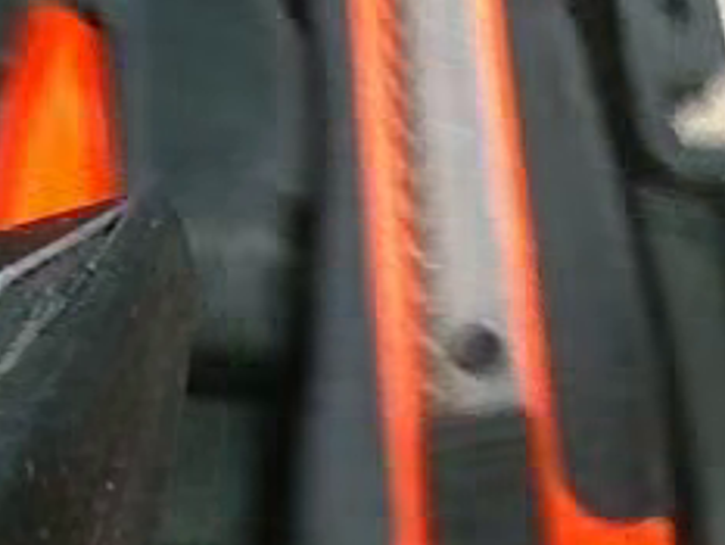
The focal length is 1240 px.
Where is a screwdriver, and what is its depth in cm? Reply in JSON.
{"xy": [486, 543], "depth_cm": 11.9}
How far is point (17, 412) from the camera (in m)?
0.065
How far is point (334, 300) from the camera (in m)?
0.129
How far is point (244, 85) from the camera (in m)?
0.133
